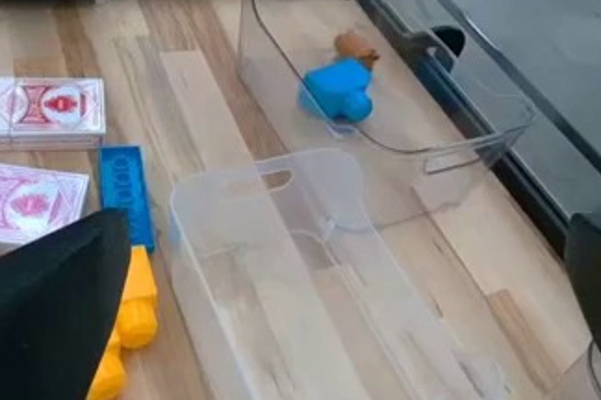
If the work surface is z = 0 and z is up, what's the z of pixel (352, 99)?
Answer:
27 millimetres
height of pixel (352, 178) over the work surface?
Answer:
60 millimetres
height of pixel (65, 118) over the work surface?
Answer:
17 millimetres
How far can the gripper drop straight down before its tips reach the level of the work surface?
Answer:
293 millimetres
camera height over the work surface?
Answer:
377 millimetres
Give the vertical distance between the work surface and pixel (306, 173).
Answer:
56 millimetres
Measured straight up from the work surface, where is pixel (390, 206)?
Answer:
21 millimetres
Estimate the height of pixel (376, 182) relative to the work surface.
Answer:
54 millimetres
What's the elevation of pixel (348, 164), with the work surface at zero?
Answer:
73 millimetres
